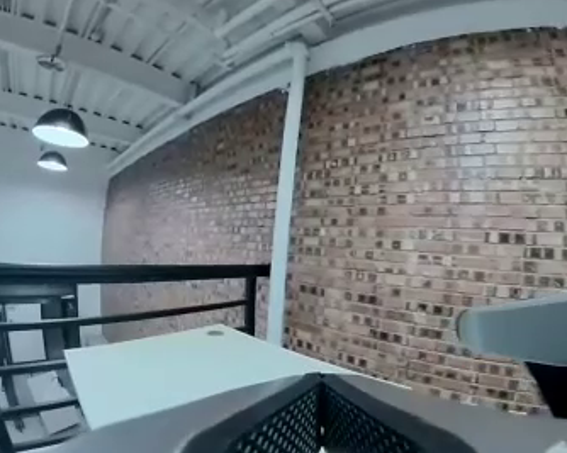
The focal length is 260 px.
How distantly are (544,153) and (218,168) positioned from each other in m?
2.419

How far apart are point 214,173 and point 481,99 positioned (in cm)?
218.4

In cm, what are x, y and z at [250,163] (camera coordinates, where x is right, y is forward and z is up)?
(-27.5, 211.4, 51.7)

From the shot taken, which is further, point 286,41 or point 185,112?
point 185,112

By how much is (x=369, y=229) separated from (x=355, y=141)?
553 mm

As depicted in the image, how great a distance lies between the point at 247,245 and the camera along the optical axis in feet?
6.608

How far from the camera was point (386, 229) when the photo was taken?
4.242 feet

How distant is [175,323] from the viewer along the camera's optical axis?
2.725 m

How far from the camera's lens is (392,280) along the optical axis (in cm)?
123.1

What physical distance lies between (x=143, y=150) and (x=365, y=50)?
3.726 metres

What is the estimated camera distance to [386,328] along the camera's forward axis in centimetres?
121.5

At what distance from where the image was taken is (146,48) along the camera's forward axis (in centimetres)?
233.6

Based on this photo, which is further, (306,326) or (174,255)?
(174,255)

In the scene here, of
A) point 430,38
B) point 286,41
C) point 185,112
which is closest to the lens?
point 430,38

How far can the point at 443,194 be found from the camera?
111.4 cm

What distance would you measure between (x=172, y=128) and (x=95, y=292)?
184.91 inches

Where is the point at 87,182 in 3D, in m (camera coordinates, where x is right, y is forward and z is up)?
(-4.491, 5.290, 1.070)

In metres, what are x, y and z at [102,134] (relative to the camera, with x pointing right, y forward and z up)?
(-3.105, 3.962, 1.595)

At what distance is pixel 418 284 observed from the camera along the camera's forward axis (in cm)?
114.0

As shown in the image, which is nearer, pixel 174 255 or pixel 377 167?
pixel 377 167

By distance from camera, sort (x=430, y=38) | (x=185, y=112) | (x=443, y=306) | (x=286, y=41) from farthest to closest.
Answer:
(x=185, y=112), (x=286, y=41), (x=430, y=38), (x=443, y=306)

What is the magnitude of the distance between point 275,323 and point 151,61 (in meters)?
3.016

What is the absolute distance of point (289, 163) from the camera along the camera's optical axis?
5.256 feet
